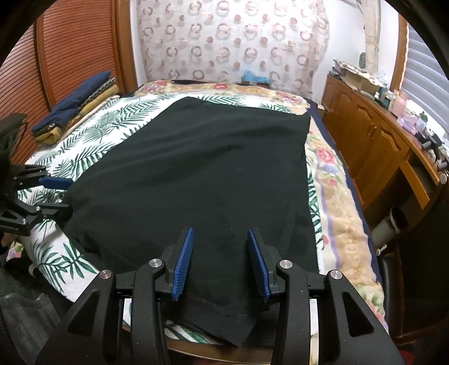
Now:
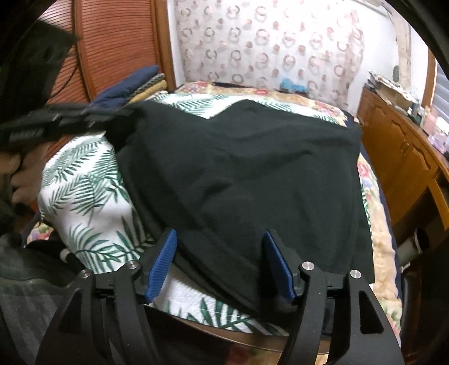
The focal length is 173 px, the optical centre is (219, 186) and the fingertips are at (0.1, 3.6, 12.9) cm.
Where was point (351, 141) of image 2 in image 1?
[292, 128]
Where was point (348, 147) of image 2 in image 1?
[288, 135]
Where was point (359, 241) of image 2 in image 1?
[295, 238]
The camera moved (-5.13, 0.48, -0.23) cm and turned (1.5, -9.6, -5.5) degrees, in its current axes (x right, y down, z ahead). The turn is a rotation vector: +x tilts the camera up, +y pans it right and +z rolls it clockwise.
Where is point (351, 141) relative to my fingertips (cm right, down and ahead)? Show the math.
Same point in image 1: (292, 128)
Lens distortion: too large to triangulate
Depth ≈ 20.3 cm
Right of the camera ≈ 20.4 cm
Down from the camera ≈ -6.9 cm
From the fingertips = (right, down, depth) − fingertips = (20.4, -6.9, 20.3) − (0.1, 3.6, 12.9) = (20.3, -10.5, 7.4) cm
Would the fingertips close on that exact spot? no
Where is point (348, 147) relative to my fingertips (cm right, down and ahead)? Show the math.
Same point in image 1: (288, 135)
Lens distortion: too large to triangulate
Depth ≈ 20.1 cm
Right of the camera ≈ 19.4 cm
Down from the camera ≈ -5.8 cm
From the fingertips = (right, down, depth) − fingertips = (19.4, -5.8, 20.1) − (0.1, 3.6, 12.9) = (19.3, -9.4, 7.2) cm
Would the fingertips close on that exact spot? no
